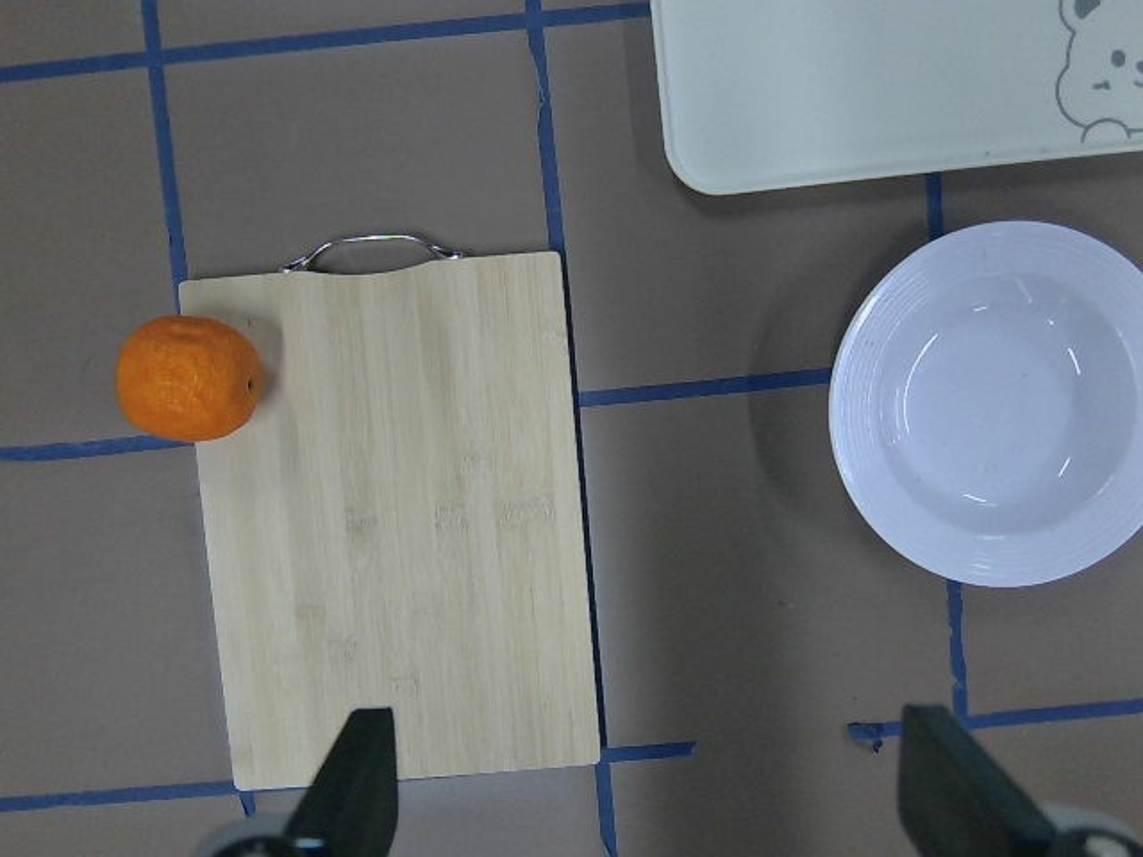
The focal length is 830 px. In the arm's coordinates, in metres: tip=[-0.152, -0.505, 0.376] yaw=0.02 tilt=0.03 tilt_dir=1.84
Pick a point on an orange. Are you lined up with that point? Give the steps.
Orange: pixel (188, 374)
Where the gripper would land: (601, 477)
Error right in the picture ≈ -0.228 m
Error up in the picture ≈ 0.071 m
Picture right, in the arm's axes = (cos(yaw), sin(yaw)) = (cos(0.02), sin(0.02)) = (1.000, 0.020)
Picture up, in the arm's axes = (-sin(yaw), cos(yaw)) = (-0.020, 1.000)
Move = error right * picture right + error up * picture up = -0.228 * (1.000, 0.020) + 0.071 * (-0.020, 1.000) = (-0.229, 0.066) m
New position = tip + move = (-0.152, -0.505) + (-0.229, 0.066) = (-0.381, -0.439) m
Distance to move = sqrt((-0.229)^2 + 0.066^2) = 0.238 m
Lined up (within 0.02 m)? 0.238 >= 0.02, so no
